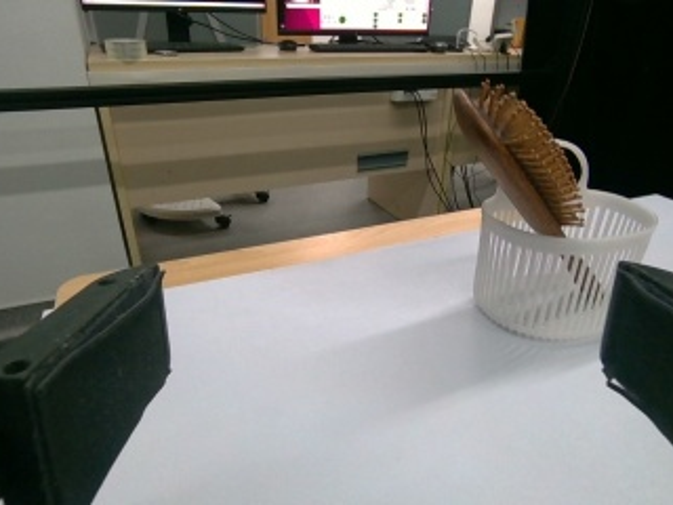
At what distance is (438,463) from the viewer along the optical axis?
25.8 cm

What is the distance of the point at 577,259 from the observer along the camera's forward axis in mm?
326

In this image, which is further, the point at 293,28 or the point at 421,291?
the point at 293,28

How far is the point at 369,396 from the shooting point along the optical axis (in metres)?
0.304

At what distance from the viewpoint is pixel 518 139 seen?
281 millimetres

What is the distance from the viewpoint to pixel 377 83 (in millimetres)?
1186

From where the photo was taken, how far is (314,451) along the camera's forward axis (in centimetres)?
26.4

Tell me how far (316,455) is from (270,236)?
1.672 meters

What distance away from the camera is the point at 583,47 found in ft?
4.455

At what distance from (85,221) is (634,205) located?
4.450 ft

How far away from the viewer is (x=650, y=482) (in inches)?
9.84

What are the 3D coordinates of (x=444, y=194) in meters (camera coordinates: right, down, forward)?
(0.433, -0.232, 1.826)

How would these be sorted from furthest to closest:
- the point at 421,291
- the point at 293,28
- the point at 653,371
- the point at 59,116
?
the point at 293,28
the point at 59,116
the point at 421,291
the point at 653,371

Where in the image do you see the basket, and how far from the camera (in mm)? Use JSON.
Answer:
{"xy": [562, 261], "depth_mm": 328}

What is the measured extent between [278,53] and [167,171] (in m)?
0.521

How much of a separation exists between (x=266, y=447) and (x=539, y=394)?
185 mm

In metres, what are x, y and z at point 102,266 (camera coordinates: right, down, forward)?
(-0.723, 0.042, 1.392)

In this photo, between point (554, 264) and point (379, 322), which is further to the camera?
point (379, 322)
